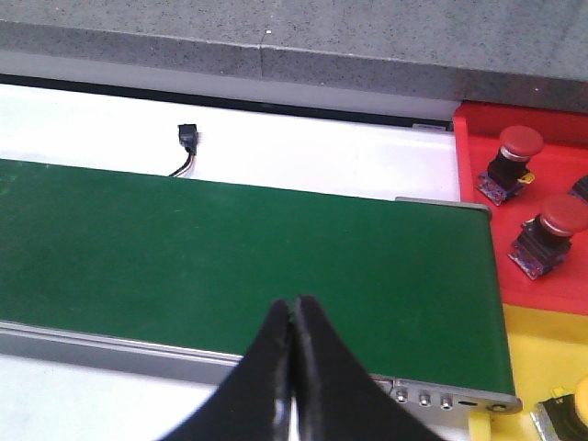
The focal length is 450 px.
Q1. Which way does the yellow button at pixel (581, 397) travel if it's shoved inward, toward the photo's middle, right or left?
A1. Left

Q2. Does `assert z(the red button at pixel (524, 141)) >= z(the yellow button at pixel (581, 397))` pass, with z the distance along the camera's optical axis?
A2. Yes

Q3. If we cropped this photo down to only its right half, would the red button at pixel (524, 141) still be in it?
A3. Yes

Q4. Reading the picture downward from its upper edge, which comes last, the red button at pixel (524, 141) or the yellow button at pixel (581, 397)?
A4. The yellow button

